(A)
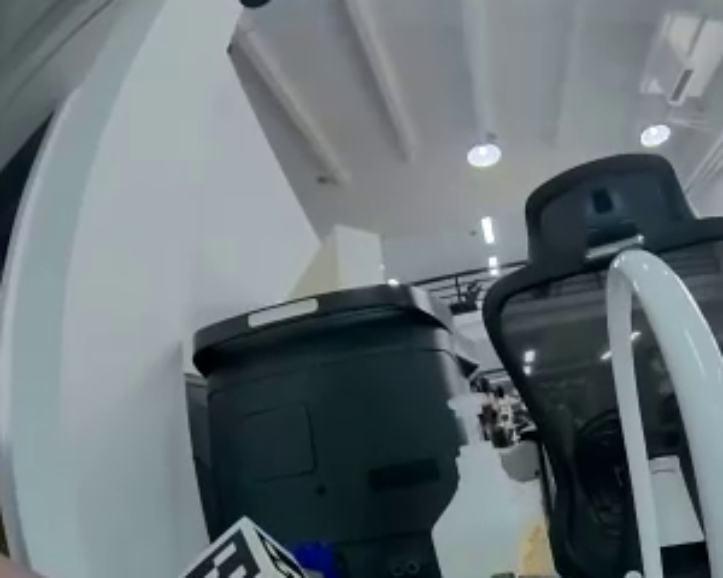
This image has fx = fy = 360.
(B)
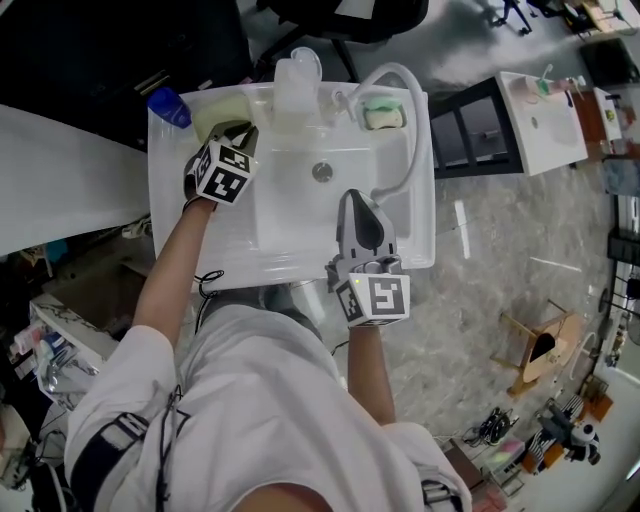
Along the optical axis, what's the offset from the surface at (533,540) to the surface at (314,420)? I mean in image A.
approx. 44.7 cm

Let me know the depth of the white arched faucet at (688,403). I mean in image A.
approx. 6.3 cm

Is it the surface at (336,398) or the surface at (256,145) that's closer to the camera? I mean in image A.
the surface at (336,398)

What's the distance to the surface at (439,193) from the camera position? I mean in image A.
approx. 687.4 cm

